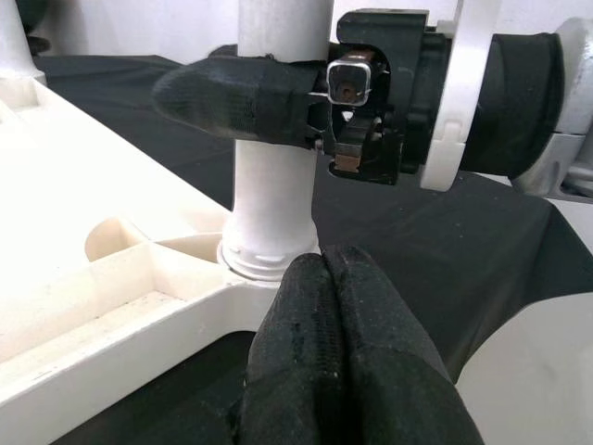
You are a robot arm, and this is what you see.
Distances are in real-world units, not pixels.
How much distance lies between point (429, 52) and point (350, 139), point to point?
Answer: 3.5 cm
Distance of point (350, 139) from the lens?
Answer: 12.0 cm
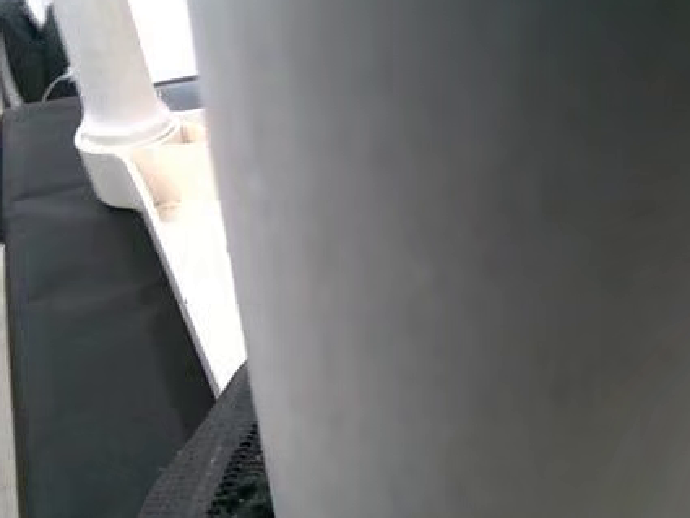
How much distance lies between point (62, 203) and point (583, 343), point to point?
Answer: 38.2 cm
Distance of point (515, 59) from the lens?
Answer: 3.7 cm
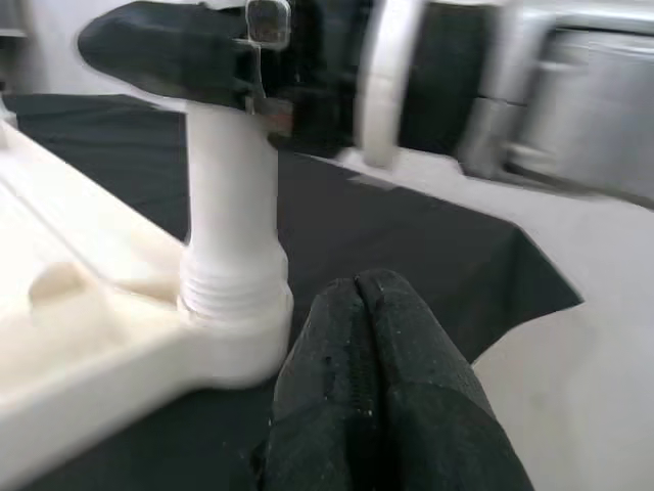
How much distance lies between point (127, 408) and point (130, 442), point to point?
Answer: 1.7 cm
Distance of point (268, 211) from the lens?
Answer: 21.8 cm
